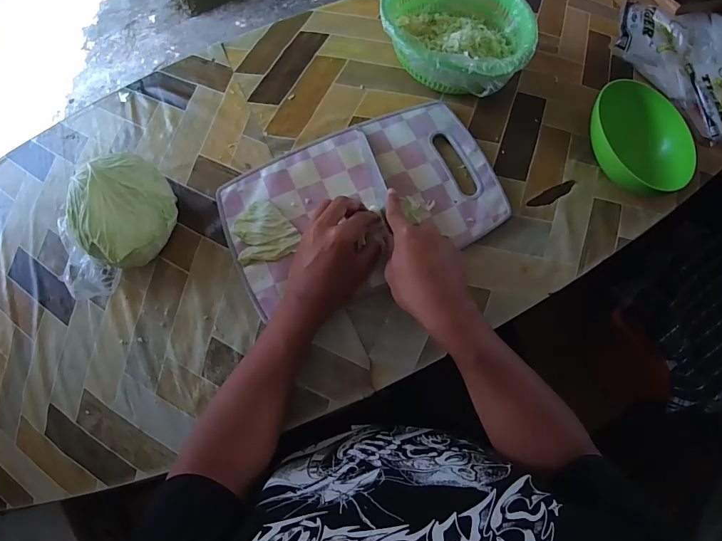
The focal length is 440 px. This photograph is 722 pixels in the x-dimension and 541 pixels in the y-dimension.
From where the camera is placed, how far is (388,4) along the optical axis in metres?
0.53

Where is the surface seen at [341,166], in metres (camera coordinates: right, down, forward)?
(-0.026, -0.140, 0.579)

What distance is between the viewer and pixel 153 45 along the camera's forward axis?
1883 mm

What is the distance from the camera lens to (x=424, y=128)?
59.1 centimetres

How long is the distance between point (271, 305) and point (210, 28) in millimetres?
2029

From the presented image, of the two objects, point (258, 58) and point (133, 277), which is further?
point (258, 58)

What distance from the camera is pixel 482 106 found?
62.1cm

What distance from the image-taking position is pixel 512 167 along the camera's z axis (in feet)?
1.95

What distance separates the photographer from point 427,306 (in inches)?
17.69

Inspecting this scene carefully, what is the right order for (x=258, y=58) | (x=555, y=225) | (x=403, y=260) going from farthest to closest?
(x=258, y=58)
(x=555, y=225)
(x=403, y=260)

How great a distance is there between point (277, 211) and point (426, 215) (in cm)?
19.3

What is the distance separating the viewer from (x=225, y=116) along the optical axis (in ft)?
1.99

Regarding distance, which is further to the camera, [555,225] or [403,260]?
[555,225]

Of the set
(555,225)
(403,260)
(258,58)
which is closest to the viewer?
(403,260)

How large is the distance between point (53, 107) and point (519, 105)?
2.31 m

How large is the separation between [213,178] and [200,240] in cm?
9.4

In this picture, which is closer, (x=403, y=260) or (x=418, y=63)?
(x=403, y=260)

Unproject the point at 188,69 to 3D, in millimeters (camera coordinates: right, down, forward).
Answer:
(-288, -330, 634)

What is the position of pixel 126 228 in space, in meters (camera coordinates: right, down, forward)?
(-0.283, -0.044, 0.476)

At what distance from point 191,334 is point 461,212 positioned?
15.02 inches

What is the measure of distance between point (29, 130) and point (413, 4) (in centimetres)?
228.6

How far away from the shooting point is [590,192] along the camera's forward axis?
1.941ft

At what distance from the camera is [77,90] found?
6.023 feet
